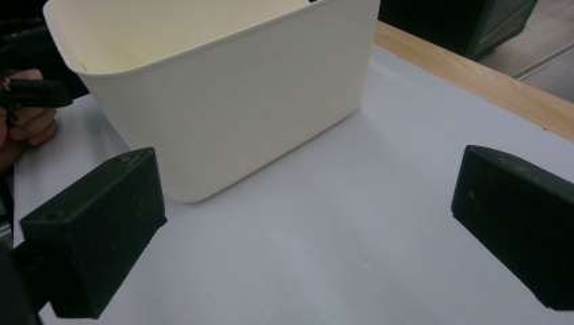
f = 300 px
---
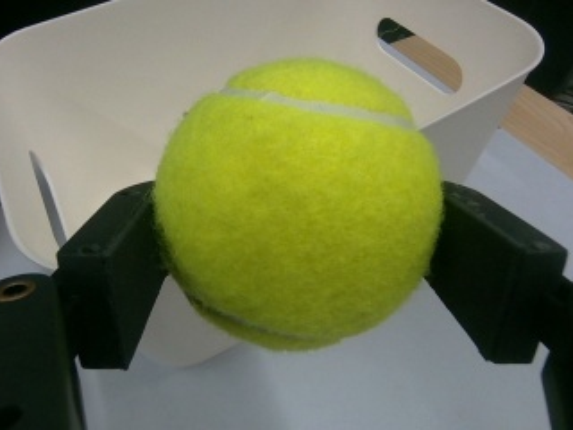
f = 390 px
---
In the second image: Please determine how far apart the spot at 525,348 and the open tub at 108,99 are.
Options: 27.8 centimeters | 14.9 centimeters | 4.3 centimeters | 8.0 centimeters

27.8 centimeters

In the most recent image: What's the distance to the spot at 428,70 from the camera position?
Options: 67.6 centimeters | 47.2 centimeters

47.2 centimeters

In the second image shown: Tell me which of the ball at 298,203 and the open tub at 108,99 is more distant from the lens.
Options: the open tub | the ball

the open tub

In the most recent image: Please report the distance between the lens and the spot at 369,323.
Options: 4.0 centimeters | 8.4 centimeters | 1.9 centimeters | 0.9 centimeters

8.4 centimeters

